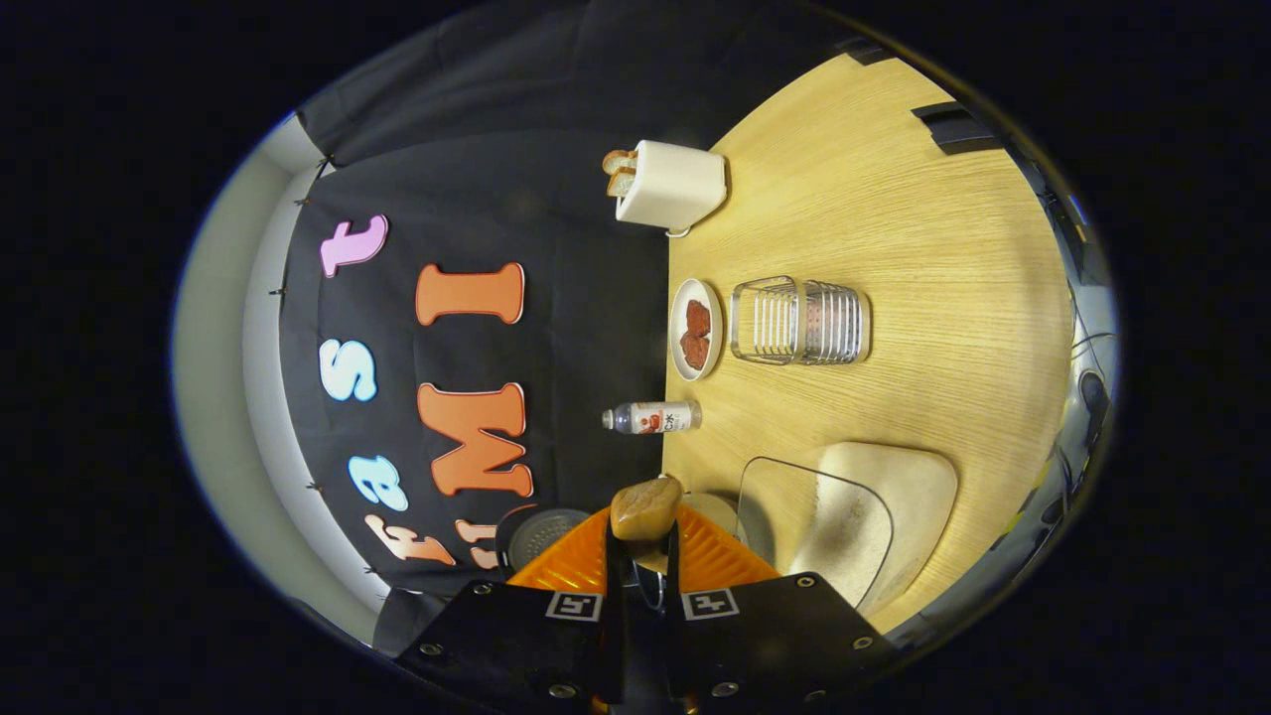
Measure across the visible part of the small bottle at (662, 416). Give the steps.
Actual size ≈ 19.2 cm
Endpoints: (602, 418), (701, 416)
Size in the image = √((701 − 602)² + (418 − 416)²) = 99 px
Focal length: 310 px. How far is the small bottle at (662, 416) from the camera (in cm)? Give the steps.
Distance = focal length × actual size ÷ size in the image = 310 × 19.2 ÷ 99 = 60.1 cm
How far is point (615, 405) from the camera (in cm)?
83.3
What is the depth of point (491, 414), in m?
0.747
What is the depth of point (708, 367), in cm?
55.0
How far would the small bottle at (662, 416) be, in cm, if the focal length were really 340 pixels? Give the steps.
Distance = focal length × actual size ÷ size in the image = 340 × 19.2 ÷ 99 = 65.9 cm
